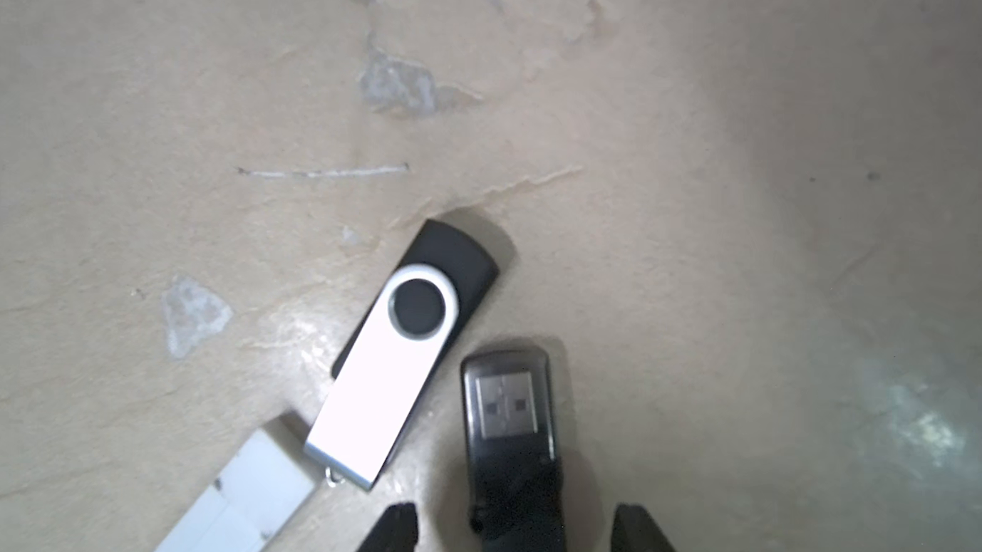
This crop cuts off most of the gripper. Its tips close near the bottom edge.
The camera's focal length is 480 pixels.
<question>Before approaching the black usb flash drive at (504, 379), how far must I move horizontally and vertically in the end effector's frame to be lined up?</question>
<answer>0.3 centimetres to the left; 2.2 centimetres up</answer>
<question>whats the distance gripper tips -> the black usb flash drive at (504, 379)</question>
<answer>approximately 2.9 centimetres</answer>
